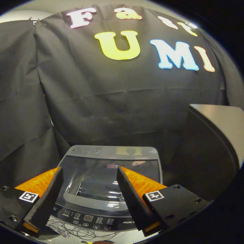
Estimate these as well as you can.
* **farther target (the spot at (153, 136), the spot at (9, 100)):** The spot at (153, 136)
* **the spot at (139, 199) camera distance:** 6.9cm
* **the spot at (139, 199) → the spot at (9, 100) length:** 64.9cm
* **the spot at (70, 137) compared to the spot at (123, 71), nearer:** The spot at (123, 71)
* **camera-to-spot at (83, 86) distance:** 44.6cm
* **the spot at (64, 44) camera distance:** 31.6cm
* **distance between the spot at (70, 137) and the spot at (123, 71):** 47.0cm
